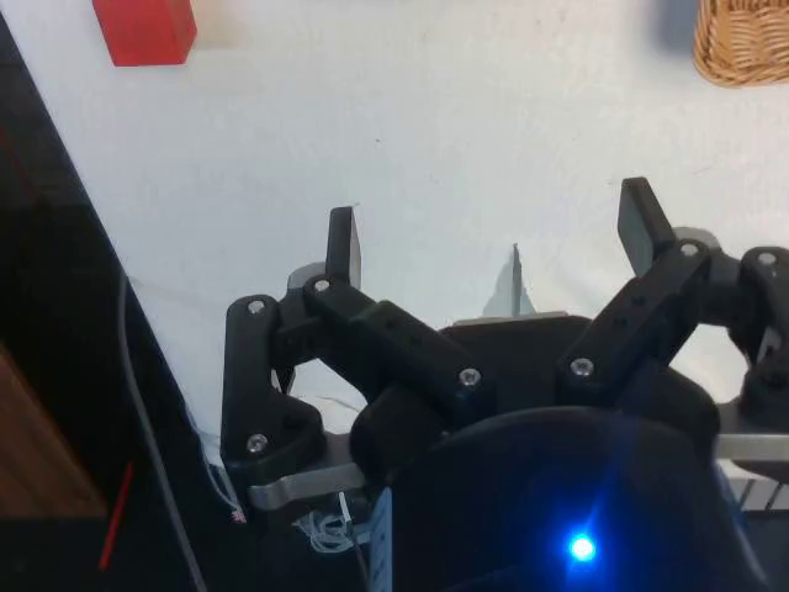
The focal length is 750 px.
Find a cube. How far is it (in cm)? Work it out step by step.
Pixel: (144, 30)
Opposite edges: (102, 33), (196, 33)
Size in the image = 196 - 102 = 94 px
Real size ≈ 6.5 cm
Depth = focal length · real size / size in the image = 750 · 6.5 / 94 = 51.9 cm
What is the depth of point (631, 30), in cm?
54.8
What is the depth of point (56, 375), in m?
1.29
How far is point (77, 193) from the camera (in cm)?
137.2
